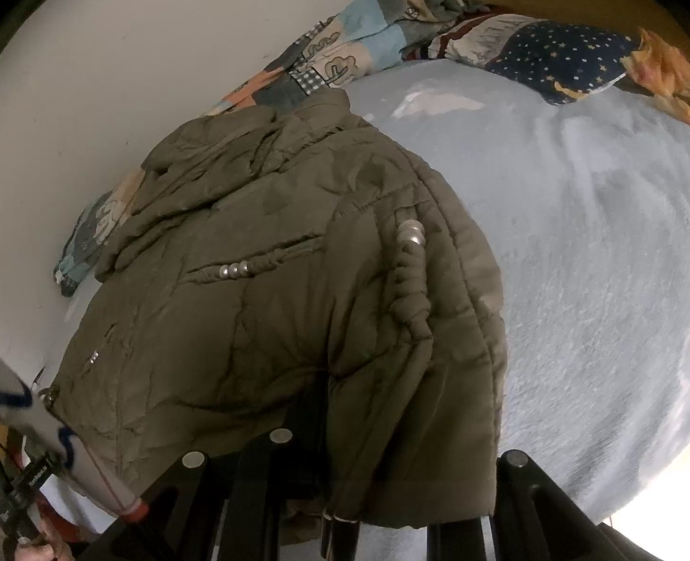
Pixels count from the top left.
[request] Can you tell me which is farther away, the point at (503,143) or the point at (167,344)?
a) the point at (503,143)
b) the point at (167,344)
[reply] a
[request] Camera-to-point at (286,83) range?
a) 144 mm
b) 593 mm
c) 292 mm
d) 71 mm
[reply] b
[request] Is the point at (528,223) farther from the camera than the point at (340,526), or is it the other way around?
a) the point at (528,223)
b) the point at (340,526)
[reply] a
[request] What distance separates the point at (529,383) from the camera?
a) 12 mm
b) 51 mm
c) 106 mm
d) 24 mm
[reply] c
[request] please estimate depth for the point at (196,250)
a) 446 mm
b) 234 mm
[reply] b
